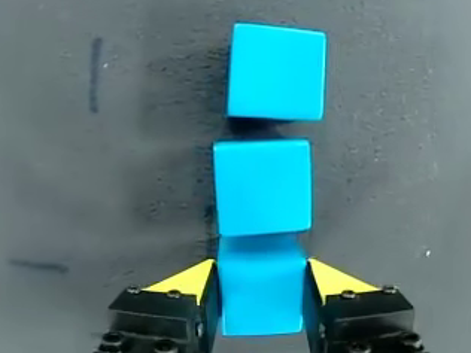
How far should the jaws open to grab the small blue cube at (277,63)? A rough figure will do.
That'd be about 0.03 m.
